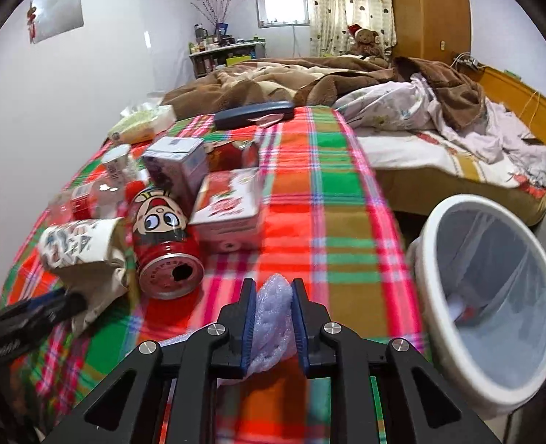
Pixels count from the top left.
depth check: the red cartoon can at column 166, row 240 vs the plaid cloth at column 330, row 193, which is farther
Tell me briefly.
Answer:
The plaid cloth sits farther back.
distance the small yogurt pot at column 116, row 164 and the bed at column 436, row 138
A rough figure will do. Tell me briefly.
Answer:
Close to 840 mm.
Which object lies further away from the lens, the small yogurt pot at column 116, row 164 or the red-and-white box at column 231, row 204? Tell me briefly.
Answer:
The small yogurt pot is the farther one.
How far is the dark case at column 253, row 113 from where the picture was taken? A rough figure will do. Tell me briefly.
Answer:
The camera is 353 mm from the dark case at column 253, row 113.
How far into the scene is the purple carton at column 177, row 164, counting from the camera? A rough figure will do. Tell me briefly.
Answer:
It's 165 mm away.
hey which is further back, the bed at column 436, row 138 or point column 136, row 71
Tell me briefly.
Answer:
Looks like point column 136, row 71.
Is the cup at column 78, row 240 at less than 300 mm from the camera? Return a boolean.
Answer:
true
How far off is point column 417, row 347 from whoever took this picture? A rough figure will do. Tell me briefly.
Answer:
Somewhere near 108 mm.
